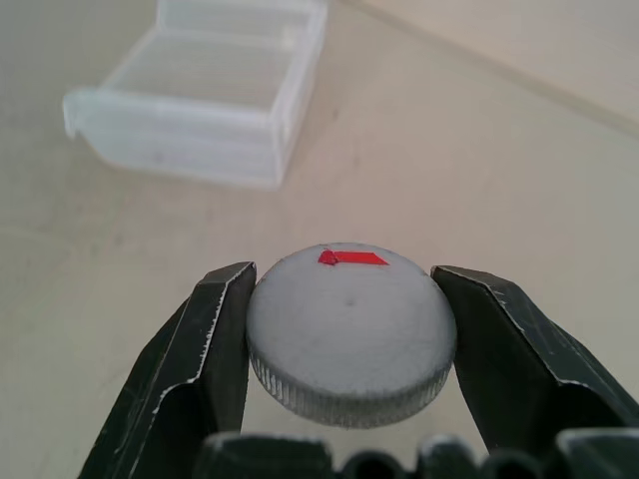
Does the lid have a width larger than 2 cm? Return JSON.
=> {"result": true}
